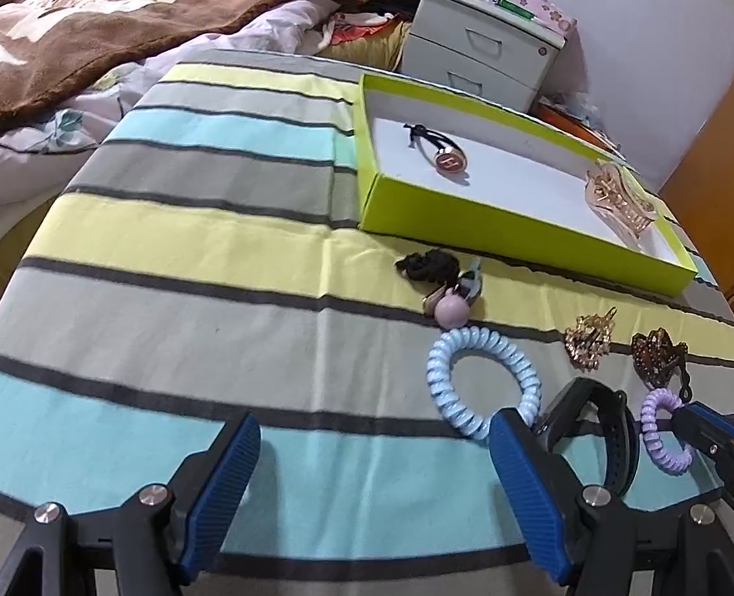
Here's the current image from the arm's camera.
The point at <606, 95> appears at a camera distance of 1.119 m.
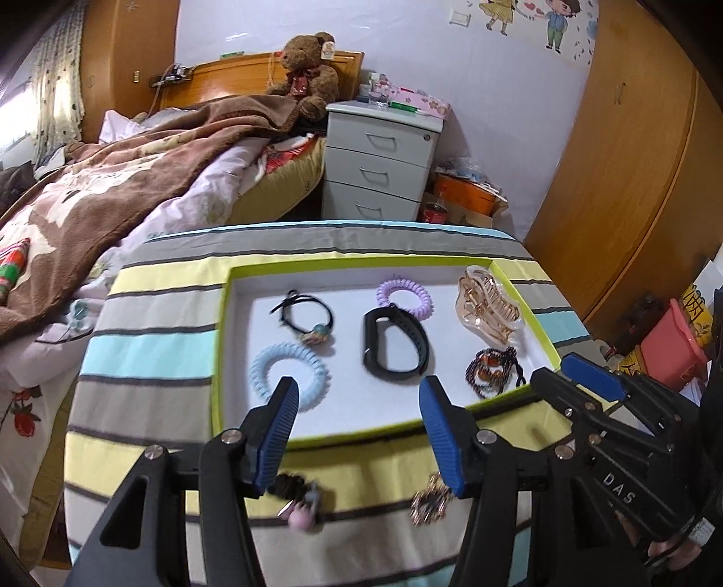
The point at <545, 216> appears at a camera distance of 1.067 m.
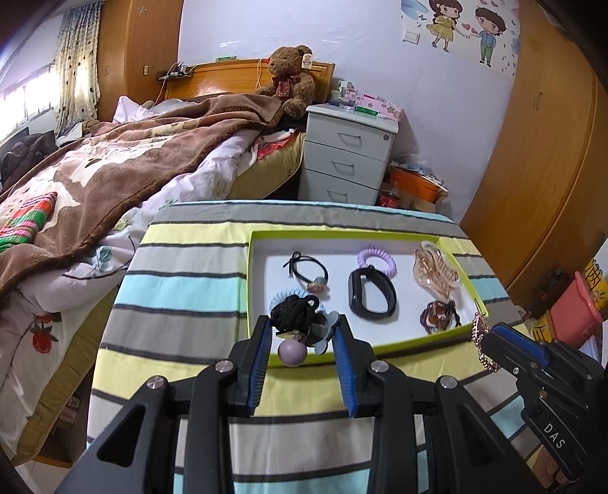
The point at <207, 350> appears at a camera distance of 0.190 m.
